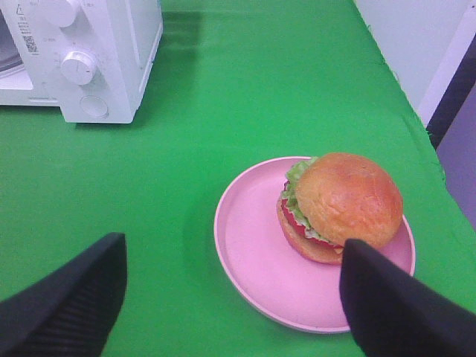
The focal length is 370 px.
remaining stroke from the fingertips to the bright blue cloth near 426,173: Not found
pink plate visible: Yes
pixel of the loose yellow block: No loose yellow block in this image
